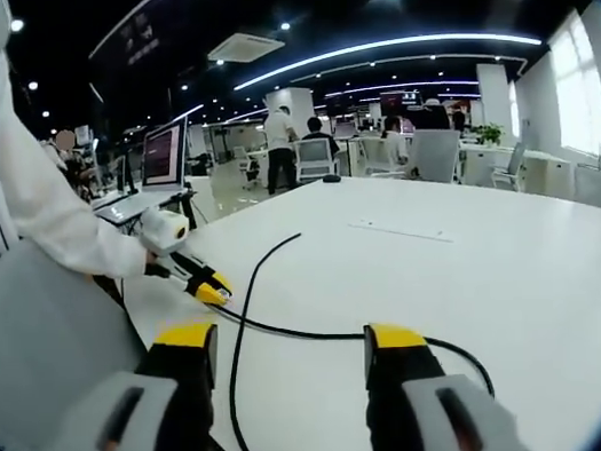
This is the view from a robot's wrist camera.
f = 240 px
Distance of point (389, 206) relative to point (286, 365), in m? Reply in plain English.
Answer:
Around 0.65 meters.
What's the depth to point (424, 219), in m? Reply in plain English.
Answer:
Close to 0.64 meters.
At what distance from the camera does point (286, 365) appear, in m? Reply in plain English.
Answer:
Around 0.27 meters.
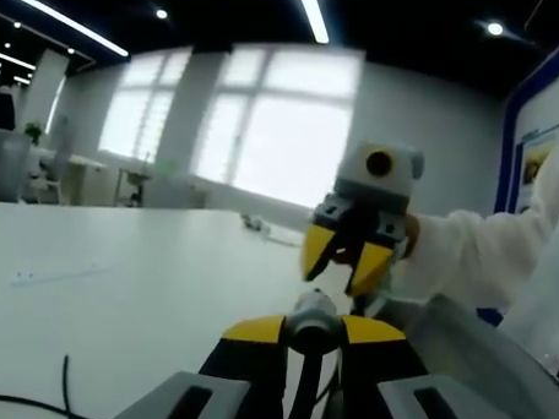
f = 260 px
Distance of point (288, 391) relative to point (483, 94), in m? Reply in plain English.
Answer:
Around 2.98 meters.
What's the depth to point (483, 94), in m? Reply in plain English.
Answer:
Close to 1.87 meters.
At what distance from the camera does point (167, 96) appear, in m? Reply in plain English.
Answer:
Around 3.10 meters.
